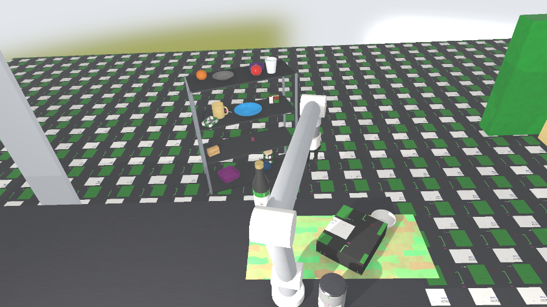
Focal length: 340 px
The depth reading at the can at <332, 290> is 0.91 m.
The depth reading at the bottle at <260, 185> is 1.20 m.
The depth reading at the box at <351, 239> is 1.10 m.
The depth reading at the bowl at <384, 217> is 1.24 m.
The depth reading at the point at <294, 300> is 0.97 m.
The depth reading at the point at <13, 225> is 1.30 m.
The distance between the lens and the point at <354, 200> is 1.33 m.
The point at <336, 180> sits 2.72 m from the camera.
